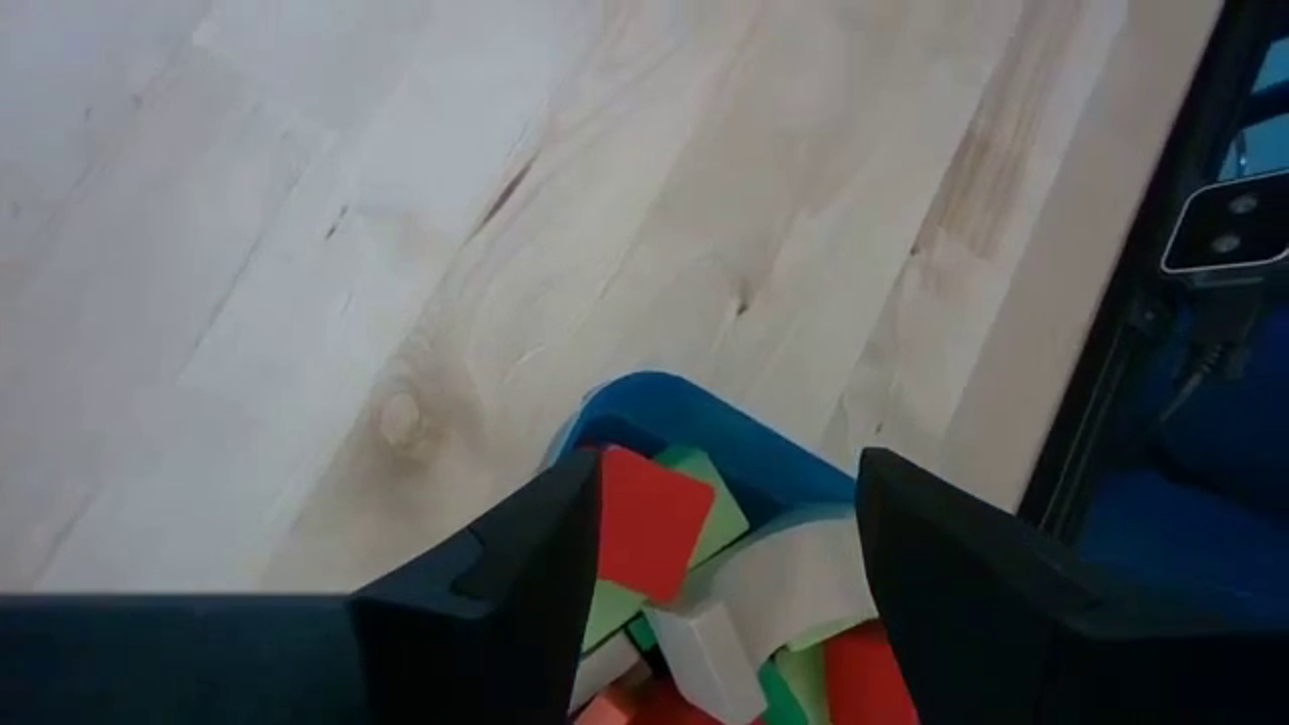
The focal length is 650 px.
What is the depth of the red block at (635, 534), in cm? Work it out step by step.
Actual size ≈ 2.8 cm
Edges: (617, 582), (661, 467)
Size in pixels = √((661 − 617)² + (582 − 467)²) = 123 px
Depth = focal length × actual size ÷ size in pixels = 650 × 2.8 ÷ 123 = 14.8 cm
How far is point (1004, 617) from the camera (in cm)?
6.5
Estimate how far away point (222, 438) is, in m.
0.185
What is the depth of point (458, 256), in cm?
20.5
